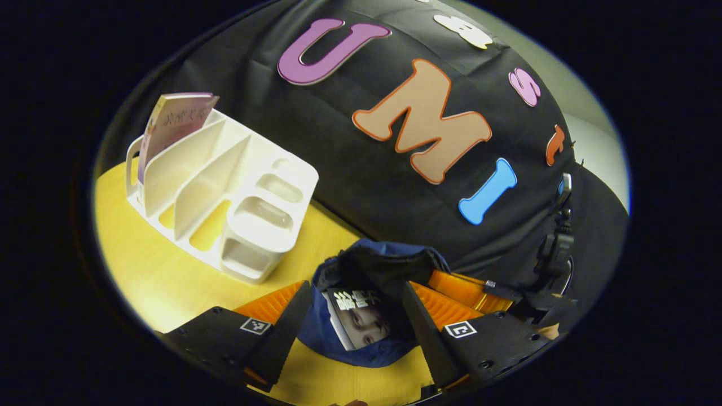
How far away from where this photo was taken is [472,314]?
0.075 m

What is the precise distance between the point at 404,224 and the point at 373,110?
43.6cm

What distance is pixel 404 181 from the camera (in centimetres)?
52.0

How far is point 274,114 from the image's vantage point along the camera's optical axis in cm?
41.2

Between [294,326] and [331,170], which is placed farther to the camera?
[331,170]

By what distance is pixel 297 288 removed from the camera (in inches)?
4.78

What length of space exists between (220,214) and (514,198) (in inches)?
38.12

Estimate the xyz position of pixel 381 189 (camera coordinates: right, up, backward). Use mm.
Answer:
(61, 56, -537)

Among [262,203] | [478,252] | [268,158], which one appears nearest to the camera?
[262,203]

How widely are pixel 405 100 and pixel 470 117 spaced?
19.9 centimetres

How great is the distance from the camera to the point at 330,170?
0.500 metres

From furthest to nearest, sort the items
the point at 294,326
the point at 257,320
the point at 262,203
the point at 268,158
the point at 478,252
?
the point at 478,252
the point at 268,158
the point at 262,203
the point at 294,326
the point at 257,320

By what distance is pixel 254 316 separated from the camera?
7.2cm

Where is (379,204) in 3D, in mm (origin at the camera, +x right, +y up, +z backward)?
(60, 4, -573)

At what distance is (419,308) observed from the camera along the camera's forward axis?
0.096 metres

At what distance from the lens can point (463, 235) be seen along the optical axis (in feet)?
2.082

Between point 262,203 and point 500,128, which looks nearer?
point 262,203

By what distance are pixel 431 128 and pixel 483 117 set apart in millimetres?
186

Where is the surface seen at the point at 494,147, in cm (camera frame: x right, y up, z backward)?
(43.3, 21.5, -43.6)

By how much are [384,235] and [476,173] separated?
16.30 inches

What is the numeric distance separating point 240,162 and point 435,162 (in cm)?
51.0

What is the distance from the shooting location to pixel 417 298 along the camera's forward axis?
0.108 m

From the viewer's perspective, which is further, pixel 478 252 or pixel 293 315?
pixel 478 252
